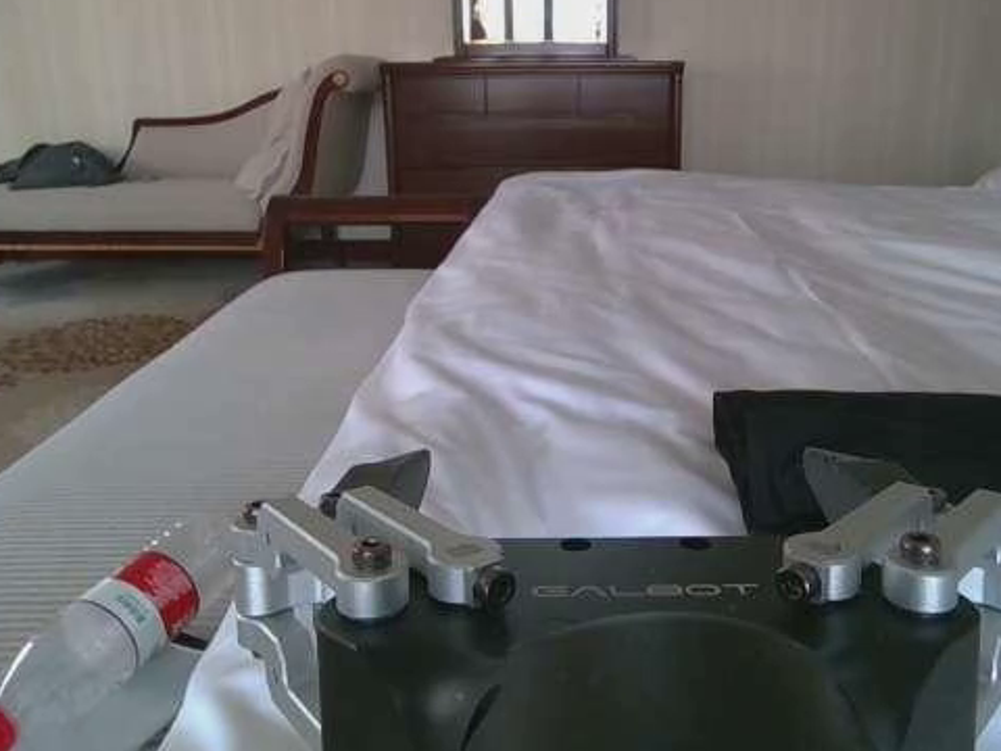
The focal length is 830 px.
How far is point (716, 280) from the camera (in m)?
0.931
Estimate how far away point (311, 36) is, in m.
3.551
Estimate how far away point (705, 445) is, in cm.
51.8
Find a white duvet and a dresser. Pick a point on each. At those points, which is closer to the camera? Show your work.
White duvet: at (555, 366), depth ≈ 65.7 cm
Dresser: at (472, 122), depth ≈ 319.7 cm
Depths: 65.7 < 319.7
Answer: white duvet
